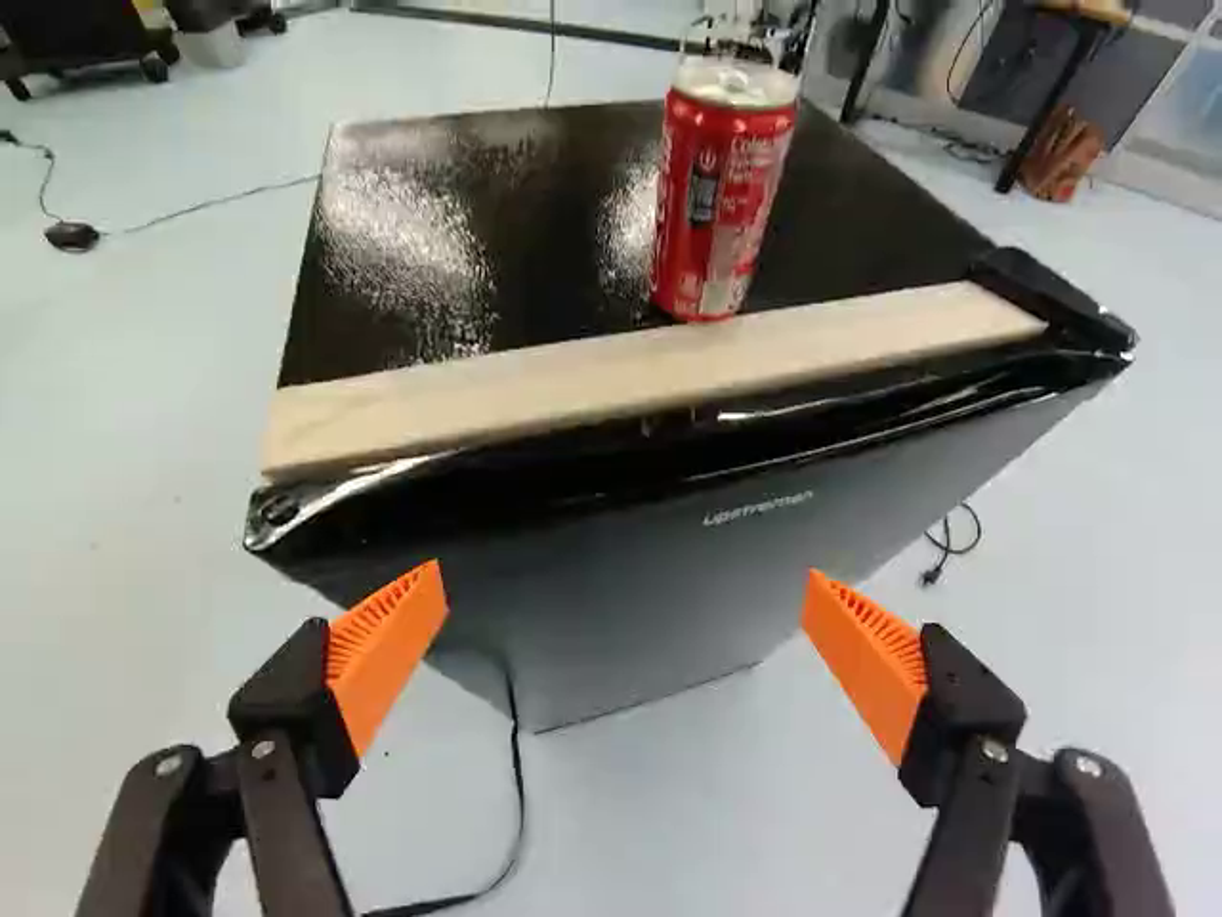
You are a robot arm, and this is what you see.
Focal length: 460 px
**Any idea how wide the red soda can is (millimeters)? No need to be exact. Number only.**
55

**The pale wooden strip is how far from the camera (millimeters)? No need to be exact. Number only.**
240

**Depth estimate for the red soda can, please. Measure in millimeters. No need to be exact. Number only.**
205

